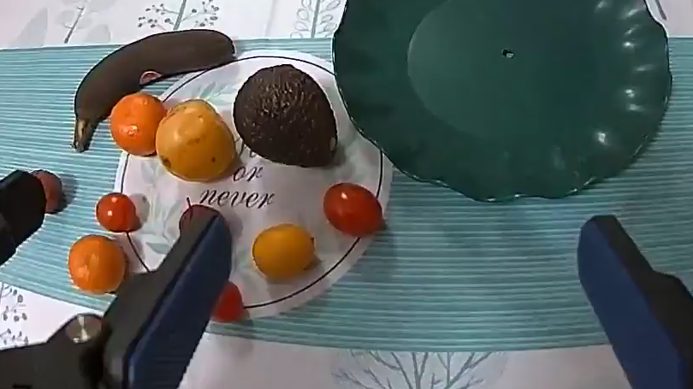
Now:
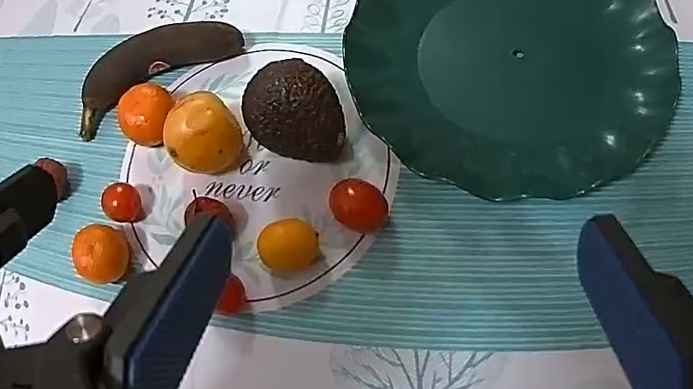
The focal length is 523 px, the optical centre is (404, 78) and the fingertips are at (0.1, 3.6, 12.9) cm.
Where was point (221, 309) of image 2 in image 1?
[218, 316]
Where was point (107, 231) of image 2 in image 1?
[103, 241]
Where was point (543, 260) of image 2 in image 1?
[540, 259]
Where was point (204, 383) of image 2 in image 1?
out of view
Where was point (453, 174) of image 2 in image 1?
[446, 176]
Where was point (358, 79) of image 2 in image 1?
[348, 84]
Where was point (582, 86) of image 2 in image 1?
[572, 85]
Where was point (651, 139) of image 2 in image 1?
[644, 136]
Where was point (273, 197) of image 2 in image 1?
[267, 203]
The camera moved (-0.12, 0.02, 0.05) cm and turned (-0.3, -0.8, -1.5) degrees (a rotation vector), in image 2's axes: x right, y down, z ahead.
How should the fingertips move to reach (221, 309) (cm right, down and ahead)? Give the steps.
Match in image 1: (218, 316)
Lens distortion: too large to triangulate
Estimated depth ~ 26.9 cm
Right of the camera ~ -10.6 cm
Down from the camera ~ 13.4 cm
Offset = (right, down, depth) - fingertips = (-10.6, 13.4, 26.9) - (0.1, 3.6, 12.9) = (-10.7, 9.8, 14.0) cm
Between the fingers? no
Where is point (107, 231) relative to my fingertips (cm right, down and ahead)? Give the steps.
Match in image 1: (103, 241)
Lens distortion: too large to triangulate
Estimated depth ~ 28.4 cm
Right of the camera ~ -18.9 cm
Down from the camera ~ 9.7 cm
Offset = (right, down, depth) - fingertips = (-18.9, 9.7, 28.4) - (0.1, 3.6, 12.9) = (-19.0, 6.1, 15.5) cm
Between the fingers? no
